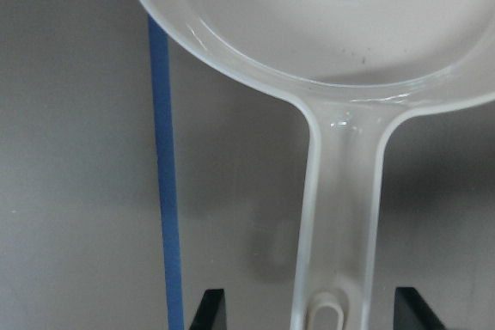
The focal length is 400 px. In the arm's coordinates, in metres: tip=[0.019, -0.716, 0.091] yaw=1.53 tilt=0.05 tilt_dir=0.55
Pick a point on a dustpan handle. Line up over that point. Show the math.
Dustpan handle: pixel (334, 257)
Spot straight below the gripper: (309, 291)
Gap right in the image ~ 0.012 m
Gap up in the image ~ 0.012 m
Image right, in the arm's axes = (cos(yaw), sin(yaw)) = (cos(1.53), sin(1.53)) = (0.041, 0.999)
Image up, in the arm's axes = (-sin(yaw), cos(yaw)) = (-0.999, 0.041)
Move = gap right * image right + gap up * image up = 0.012 * (0.041, 0.999) + 0.012 * (-0.999, 0.041) = (-0.011, 0.012) m
Goal = tip + move = (0.019, -0.716) + (-0.011, 0.012) = (0.008, -0.704) m
Length of the move = sqrt((-0.011)**2 + 0.012**2) = 0.016 m
Lined up before the move (within 0.02 m)? 0.016 < 0.02, so yes
